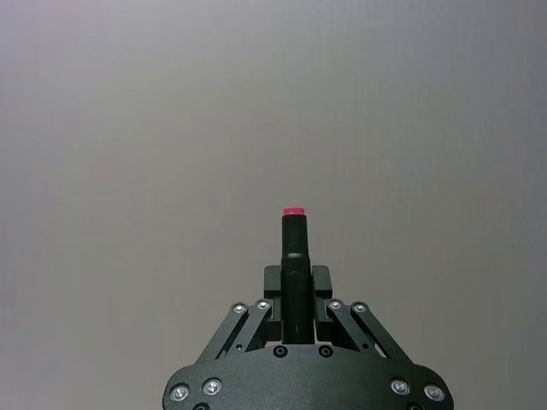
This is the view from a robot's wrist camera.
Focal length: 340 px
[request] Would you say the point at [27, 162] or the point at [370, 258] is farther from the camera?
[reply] The point at [27, 162]
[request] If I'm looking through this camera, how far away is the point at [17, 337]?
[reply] About 441 millimetres
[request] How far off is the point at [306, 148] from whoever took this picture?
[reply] About 308 millimetres
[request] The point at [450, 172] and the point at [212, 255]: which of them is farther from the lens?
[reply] The point at [212, 255]
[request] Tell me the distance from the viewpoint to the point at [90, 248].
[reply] About 389 millimetres
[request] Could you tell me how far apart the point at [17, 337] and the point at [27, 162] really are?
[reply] About 233 millimetres
